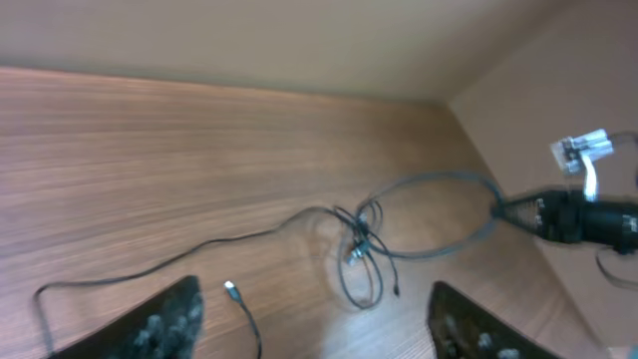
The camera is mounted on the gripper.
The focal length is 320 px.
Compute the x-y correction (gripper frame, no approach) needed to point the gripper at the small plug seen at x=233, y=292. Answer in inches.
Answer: left 4.2, then down 9.1
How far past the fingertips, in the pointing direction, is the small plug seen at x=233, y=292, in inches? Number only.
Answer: 9.0
